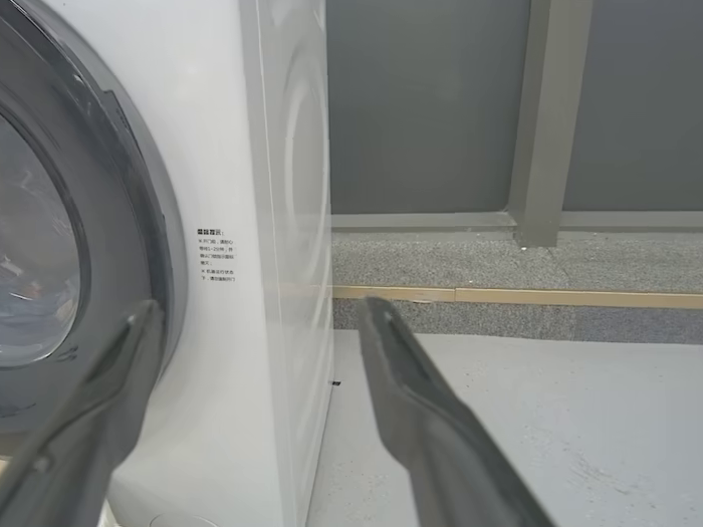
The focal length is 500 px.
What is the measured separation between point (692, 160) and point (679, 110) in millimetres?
119

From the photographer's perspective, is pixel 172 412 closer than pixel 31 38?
No

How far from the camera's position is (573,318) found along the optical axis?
1093 millimetres

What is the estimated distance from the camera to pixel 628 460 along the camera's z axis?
0.819 metres

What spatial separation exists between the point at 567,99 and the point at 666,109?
0.757 feet

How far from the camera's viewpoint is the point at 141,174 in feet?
1.095

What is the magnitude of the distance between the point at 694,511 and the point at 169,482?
68.9 centimetres

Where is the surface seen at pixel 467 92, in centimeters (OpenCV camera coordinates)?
(25.6, -38.6, 116.0)

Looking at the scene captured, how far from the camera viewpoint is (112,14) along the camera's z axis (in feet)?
1.053

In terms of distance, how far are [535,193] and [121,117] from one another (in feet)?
3.415

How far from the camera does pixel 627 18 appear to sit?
42.94 inches

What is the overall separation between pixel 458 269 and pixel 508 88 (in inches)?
16.33

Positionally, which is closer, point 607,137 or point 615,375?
point 615,375

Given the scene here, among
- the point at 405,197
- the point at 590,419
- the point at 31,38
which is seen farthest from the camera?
the point at 405,197

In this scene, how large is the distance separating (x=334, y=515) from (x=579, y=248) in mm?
851

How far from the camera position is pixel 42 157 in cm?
35.4

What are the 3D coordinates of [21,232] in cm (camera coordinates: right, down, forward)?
(-33.6, -3.1, 45.4)

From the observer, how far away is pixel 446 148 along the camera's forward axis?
3.990 ft

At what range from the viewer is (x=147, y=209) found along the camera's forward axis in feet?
1.122

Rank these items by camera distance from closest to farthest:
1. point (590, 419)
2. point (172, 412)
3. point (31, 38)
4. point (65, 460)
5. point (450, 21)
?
point (65, 460) → point (31, 38) → point (172, 412) → point (590, 419) → point (450, 21)

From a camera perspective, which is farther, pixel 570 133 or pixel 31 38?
pixel 570 133

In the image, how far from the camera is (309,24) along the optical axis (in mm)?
532

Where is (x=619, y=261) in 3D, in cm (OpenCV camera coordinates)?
(57.4, -0.7, 119.3)
